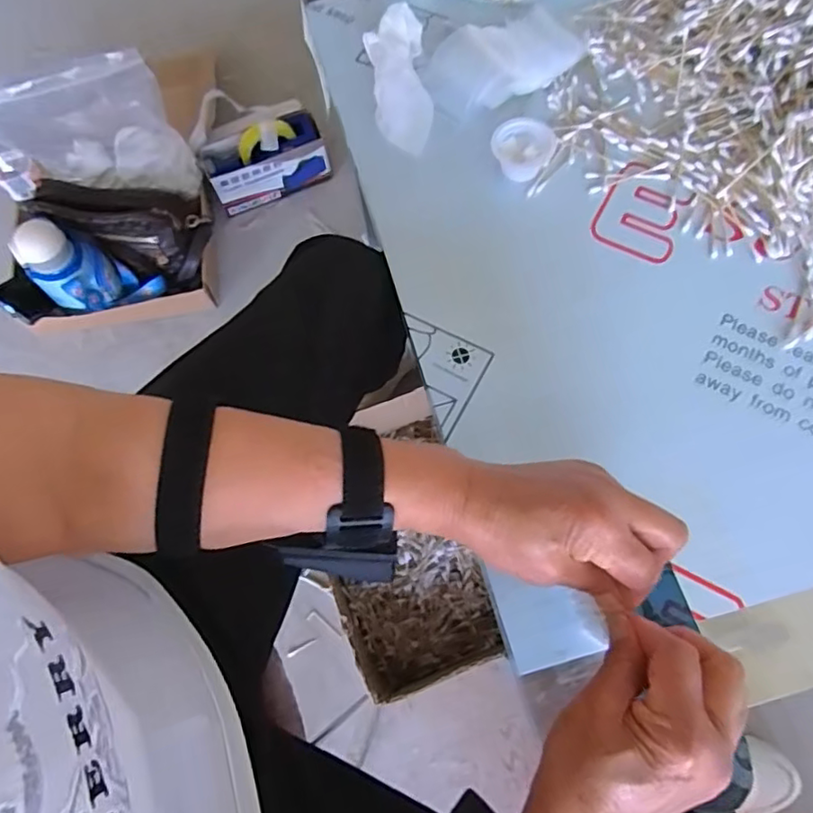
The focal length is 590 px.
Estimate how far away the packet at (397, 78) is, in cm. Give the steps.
Endpoints: (392, 3), (414, 156)
Physical size ≈ 14.6 cm
Size in the image = √((414 − 392)² + (156 − 3)²) = 155 px
Depth = focal length × physical size ÷ size in the image = 590 × 14.6 ÷ 155 = 55.6 cm
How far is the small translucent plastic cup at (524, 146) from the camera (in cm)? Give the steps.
Endpoints: (490, 145), (556, 145)
Physical size ≈ 5.8 cm
Size in the image = 556 − 490 = 66 px
Depth = focal length × physical size ÷ size in the image = 590 × 5.8 ÷ 66 = 51.8 cm
